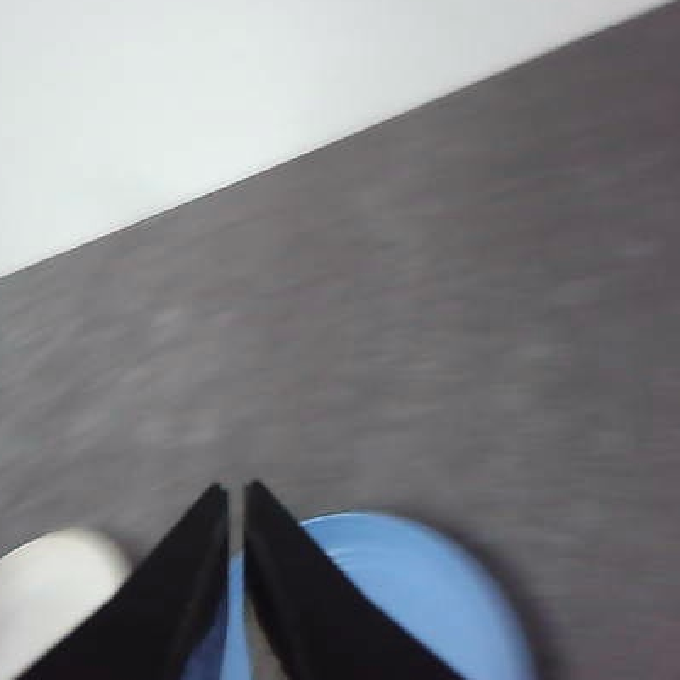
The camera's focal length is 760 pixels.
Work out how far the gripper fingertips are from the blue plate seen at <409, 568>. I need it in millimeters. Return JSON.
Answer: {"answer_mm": 298}
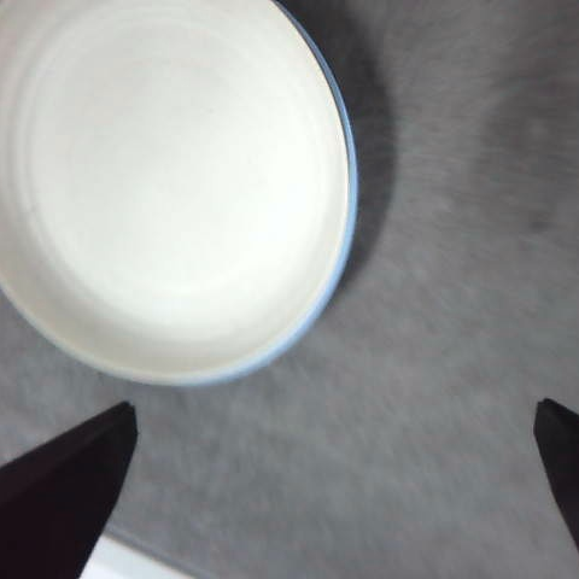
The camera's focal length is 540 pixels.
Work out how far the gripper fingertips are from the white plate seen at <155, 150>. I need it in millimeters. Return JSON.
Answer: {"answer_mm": 199}
